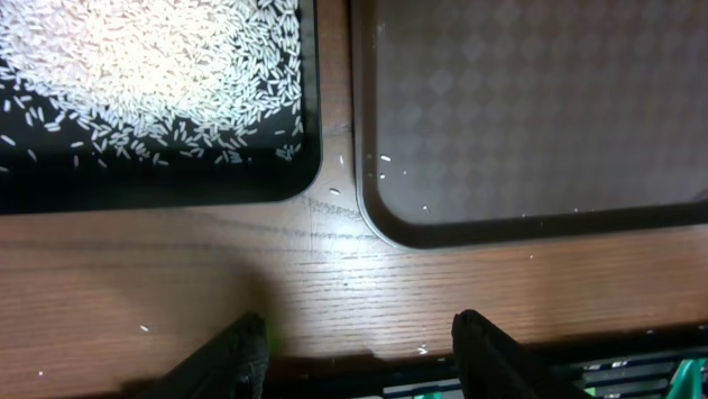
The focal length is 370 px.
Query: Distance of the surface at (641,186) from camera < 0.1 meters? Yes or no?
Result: no
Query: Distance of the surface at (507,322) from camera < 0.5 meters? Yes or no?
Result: yes
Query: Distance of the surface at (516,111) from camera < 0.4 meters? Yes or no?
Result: yes
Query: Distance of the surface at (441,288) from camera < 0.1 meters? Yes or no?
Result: no
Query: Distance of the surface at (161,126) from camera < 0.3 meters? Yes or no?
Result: yes
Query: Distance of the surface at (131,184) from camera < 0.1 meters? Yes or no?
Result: no
